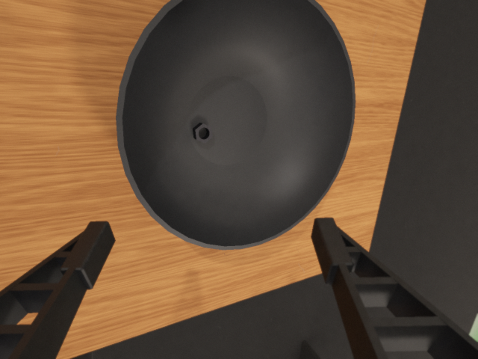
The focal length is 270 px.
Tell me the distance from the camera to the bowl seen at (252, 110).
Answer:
22.3 centimeters
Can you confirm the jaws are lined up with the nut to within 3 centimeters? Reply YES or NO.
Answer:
YES
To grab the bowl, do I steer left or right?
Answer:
Right
